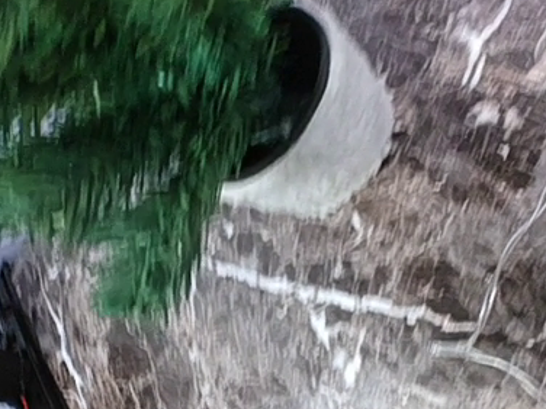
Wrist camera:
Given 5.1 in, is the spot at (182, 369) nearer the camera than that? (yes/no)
No

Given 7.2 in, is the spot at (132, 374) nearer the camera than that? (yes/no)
No

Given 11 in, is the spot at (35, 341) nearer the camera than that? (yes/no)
No

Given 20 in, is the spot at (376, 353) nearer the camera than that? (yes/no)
Yes

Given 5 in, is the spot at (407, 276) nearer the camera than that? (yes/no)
No

